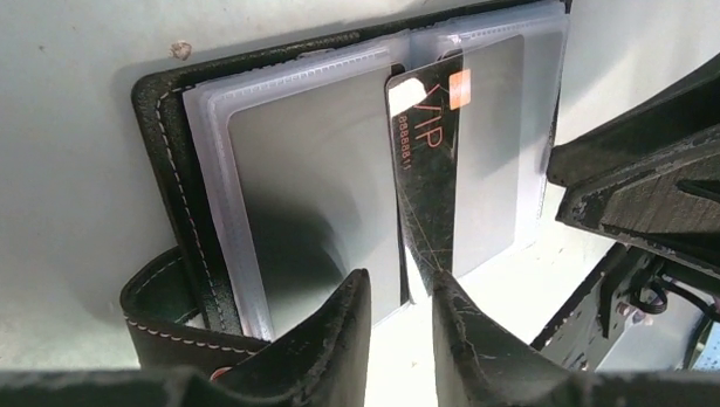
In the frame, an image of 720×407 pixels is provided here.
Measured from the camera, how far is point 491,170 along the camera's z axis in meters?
0.17

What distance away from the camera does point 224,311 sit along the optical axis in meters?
0.13

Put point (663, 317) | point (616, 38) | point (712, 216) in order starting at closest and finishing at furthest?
point (712, 216), point (616, 38), point (663, 317)

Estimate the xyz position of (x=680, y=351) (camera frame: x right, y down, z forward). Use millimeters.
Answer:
(486, 224, 710)

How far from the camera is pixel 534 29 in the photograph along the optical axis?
0.16m

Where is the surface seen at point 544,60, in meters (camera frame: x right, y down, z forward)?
(0.063, -0.049, 0.167)

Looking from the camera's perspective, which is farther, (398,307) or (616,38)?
(616,38)

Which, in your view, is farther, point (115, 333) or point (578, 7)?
point (578, 7)

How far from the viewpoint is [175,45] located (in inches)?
4.28

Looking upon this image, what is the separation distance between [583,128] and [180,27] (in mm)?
200

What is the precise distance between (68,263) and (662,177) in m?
0.16

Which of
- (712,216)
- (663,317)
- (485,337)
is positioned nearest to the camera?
(485,337)

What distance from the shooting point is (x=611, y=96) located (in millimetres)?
250

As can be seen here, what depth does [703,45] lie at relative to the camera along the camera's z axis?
311 millimetres

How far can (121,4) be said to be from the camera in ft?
0.33

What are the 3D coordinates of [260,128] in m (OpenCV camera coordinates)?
(-0.022, -0.017, 0.116)

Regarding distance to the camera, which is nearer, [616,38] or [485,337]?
[485,337]

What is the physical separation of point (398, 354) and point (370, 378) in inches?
0.62

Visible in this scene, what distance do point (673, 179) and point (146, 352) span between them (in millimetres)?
154

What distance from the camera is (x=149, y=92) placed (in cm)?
10.6

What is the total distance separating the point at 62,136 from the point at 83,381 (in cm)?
8.1

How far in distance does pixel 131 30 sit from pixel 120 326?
0.222 ft

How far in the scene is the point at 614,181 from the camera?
15.3 centimetres
